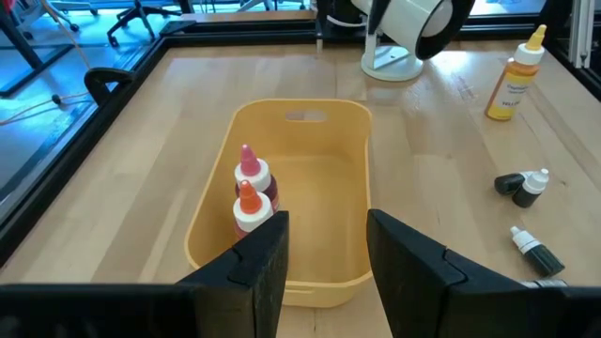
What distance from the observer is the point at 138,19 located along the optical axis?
339.9cm

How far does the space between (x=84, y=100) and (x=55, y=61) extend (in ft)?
3.169

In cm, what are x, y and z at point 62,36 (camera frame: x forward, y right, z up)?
(325.4, -260.6, 148.0)

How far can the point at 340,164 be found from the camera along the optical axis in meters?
0.380

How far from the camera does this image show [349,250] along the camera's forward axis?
30.2 centimetres

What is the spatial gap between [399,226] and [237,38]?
0.629 m

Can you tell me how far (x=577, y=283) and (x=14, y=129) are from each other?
3.002 m

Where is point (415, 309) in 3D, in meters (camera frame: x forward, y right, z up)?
(0.071, 0.026, -0.032)

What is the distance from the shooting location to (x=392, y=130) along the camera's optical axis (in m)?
0.421

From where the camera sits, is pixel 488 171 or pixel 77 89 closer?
pixel 488 171

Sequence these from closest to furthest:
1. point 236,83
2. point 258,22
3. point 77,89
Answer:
point 236,83, point 258,22, point 77,89

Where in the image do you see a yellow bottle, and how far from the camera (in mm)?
[516, 84], 379 mm

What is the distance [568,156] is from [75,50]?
3.938 metres

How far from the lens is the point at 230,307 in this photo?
44 mm

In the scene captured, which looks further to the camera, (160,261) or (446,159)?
(446,159)

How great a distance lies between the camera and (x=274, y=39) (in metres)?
0.616

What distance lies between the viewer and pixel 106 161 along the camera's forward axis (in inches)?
16.17

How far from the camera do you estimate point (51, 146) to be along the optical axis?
199.1 centimetres
